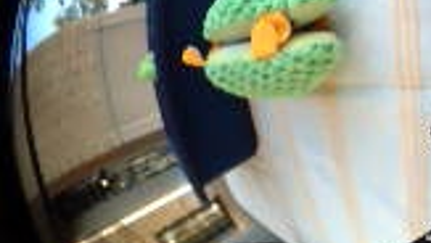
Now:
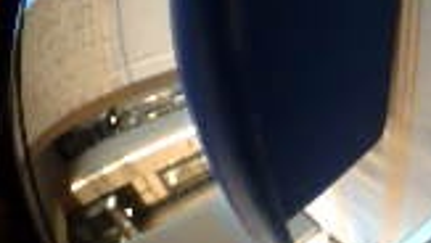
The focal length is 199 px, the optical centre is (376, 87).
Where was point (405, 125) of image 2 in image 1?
[264, 143]
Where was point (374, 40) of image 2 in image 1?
[231, 108]
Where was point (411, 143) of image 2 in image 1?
[269, 152]
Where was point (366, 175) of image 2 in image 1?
[267, 177]
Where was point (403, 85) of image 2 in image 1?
[257, 124]
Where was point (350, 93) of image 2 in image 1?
[223, 130]
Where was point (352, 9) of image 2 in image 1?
[215, 101]
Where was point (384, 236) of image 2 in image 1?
[293, 222]
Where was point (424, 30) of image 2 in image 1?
[254, 98]
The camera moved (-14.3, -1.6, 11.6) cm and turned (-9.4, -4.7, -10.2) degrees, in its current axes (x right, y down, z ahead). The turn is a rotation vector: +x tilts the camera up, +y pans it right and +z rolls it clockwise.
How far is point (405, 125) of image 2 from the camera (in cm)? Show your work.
Match in image 1: (264, 143)
Lens distortion: too large to triangulate
Depth: about 12.1 cm
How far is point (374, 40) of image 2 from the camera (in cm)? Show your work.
Match in image 1: (231, 108)
Lens distortion: too large to triangulate
Depth: about 8.7 cm
